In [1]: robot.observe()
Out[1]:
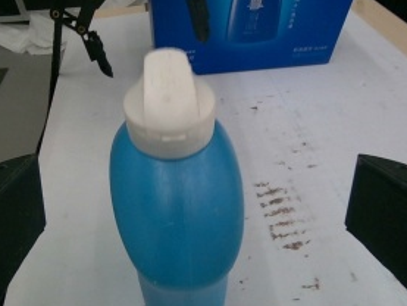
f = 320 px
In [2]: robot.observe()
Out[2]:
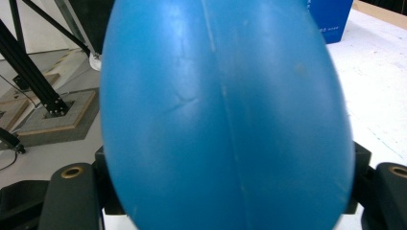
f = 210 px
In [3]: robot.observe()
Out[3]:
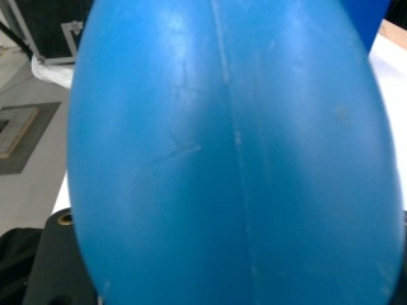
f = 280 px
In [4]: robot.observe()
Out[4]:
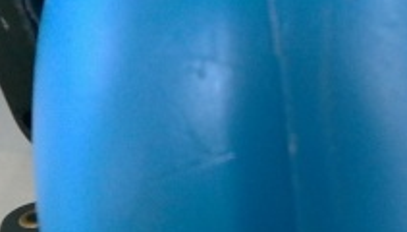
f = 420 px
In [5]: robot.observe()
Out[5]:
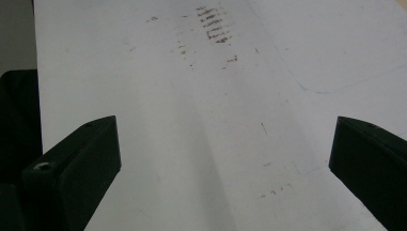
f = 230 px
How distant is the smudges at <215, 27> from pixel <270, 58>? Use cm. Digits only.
8.7

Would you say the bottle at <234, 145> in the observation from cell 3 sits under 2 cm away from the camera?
no

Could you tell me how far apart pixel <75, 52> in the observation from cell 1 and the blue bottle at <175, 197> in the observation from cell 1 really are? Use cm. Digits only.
45.4

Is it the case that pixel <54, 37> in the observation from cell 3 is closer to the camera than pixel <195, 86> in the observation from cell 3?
no

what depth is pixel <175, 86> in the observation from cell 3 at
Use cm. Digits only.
4.9

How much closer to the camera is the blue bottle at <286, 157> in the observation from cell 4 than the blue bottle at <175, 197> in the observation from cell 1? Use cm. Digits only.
6.3

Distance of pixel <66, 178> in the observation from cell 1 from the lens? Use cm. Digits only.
31.7

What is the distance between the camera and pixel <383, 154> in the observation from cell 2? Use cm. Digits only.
19.2

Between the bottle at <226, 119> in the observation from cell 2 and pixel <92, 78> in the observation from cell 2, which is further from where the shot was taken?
pixel <92, 78> in the observation from cell 2

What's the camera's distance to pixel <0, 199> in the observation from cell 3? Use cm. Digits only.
111.5

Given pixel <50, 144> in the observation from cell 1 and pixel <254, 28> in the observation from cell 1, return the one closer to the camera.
pixel <50, 144> in the observation from cell 1

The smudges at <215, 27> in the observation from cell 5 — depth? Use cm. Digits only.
31.7

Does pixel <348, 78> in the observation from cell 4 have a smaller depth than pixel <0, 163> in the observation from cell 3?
yes

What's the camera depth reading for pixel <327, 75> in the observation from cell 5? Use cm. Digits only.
28.5

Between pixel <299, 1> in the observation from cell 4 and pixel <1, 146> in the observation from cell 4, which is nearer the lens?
pixel <299, 1> in the observation from cell 4

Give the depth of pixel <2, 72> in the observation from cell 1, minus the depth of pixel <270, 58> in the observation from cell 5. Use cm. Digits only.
124.3

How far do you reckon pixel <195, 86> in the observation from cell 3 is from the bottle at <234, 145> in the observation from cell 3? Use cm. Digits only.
1.3

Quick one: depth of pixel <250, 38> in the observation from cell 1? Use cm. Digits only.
41.8

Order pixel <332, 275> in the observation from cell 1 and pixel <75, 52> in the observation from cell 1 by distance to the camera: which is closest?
pixel <332, 275> in the observation from cell 1

